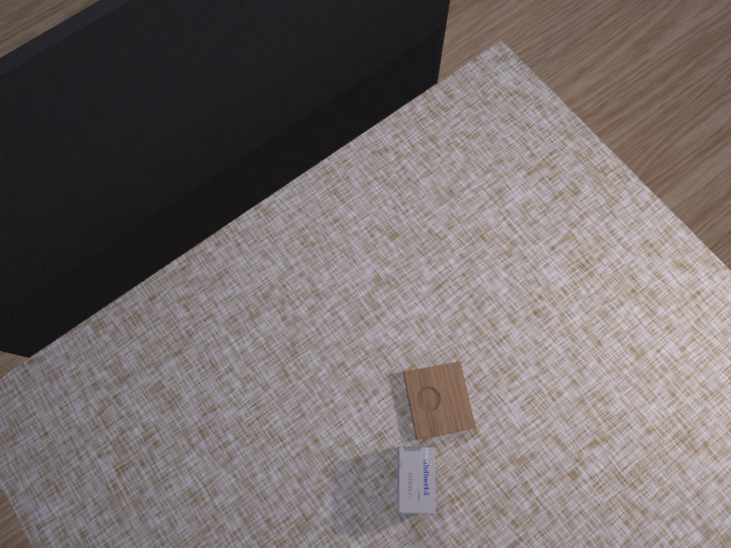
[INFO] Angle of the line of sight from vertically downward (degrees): 17
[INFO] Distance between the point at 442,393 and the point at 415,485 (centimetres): 12.2
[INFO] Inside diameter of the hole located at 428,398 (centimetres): 3.1
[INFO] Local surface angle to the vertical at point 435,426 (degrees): 90
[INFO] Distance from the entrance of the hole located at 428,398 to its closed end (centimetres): 0.4
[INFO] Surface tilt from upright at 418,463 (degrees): 90
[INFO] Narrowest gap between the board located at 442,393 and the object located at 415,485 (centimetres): 0.9
